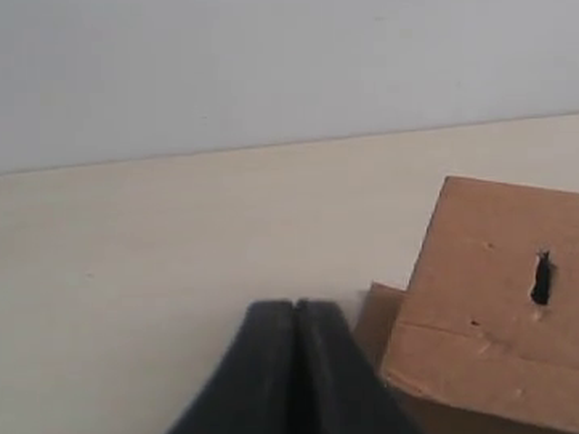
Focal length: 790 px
please estimate depth for the surface at (310, 285)
[cm] Number only.
Answer: 60.8
Work out how much farther the surface at (384, 80) lies from the camera than the surface at (119, 351) does. [cm] Number only.
Answer: 18.5
Can you tell how far the surface at (255, 386) is from the camera, in cm? Number only.
Answer: 9.1
How far away does the surface at (42, 385) sit from the point where this was shot, in cm? Number only.
Answer: 54.7
how far the surface at (310, 285) from the surface at (149, 149)
[cm] Number only.
Answer: 25.9
From the surface at (384, 80), how far is the surface at (207, 308), in cm? Number only.
Answer: 29.4
